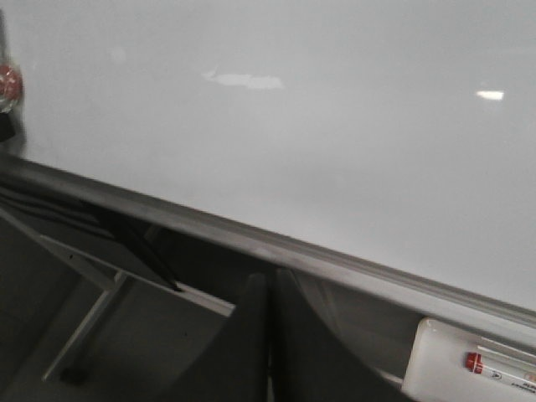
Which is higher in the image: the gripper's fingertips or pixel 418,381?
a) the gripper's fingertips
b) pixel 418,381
a
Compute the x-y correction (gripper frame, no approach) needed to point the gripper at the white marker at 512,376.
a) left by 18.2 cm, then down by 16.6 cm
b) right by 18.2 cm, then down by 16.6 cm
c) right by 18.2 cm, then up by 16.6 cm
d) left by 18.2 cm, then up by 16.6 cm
b
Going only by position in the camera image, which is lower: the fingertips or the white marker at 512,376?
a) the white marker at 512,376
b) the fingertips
a
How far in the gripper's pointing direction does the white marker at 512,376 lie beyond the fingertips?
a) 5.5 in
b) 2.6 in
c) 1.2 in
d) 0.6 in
a
